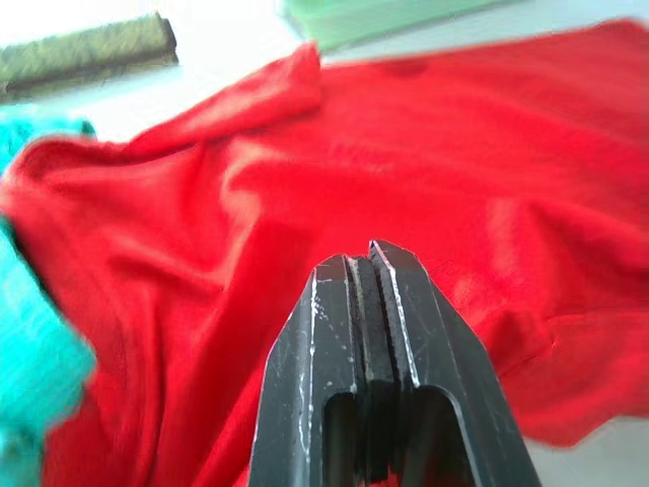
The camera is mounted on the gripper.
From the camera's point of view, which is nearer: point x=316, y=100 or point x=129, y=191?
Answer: point x=129, y=191
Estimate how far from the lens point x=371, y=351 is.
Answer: 6.2 cm
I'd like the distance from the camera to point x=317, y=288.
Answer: 7.0 cm
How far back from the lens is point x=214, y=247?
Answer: 15.6 cm
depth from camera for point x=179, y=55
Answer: 28.9 cm
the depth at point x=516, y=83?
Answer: 23.5 cm
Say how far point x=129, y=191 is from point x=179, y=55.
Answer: 17.0 cm
